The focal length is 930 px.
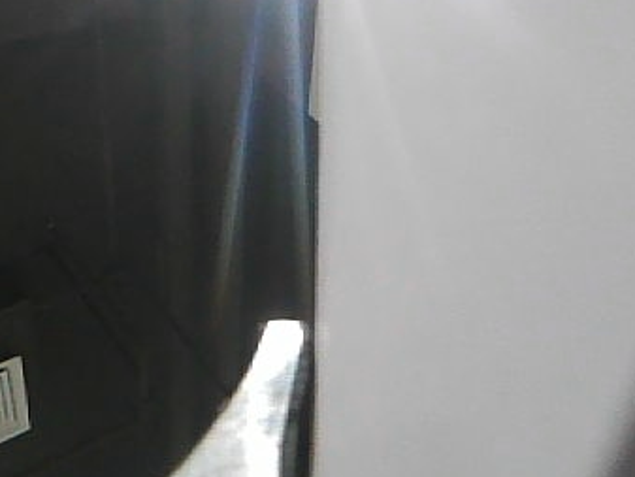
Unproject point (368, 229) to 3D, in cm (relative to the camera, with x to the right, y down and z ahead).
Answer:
(0.4, -0.1, 6.8)

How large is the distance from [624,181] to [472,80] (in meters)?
0.01

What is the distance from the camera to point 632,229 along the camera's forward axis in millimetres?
48

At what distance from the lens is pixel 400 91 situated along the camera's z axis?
0.06 metres

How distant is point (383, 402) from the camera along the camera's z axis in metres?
0.07

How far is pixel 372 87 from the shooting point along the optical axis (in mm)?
62

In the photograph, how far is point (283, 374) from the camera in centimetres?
10.3

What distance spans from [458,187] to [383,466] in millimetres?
29

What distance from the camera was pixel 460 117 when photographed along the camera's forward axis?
0.06m

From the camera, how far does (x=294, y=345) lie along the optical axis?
10.7 centimetres

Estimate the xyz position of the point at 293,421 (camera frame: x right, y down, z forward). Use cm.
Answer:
(-0.2, 1.8, 9.4)

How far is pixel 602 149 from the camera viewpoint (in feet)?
0.16

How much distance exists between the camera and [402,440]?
0.239ft

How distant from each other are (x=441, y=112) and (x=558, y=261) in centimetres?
1.1

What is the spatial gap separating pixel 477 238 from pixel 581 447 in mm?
13

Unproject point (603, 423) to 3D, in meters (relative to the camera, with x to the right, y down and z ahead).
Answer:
(0.016, 0.010, 0.054)
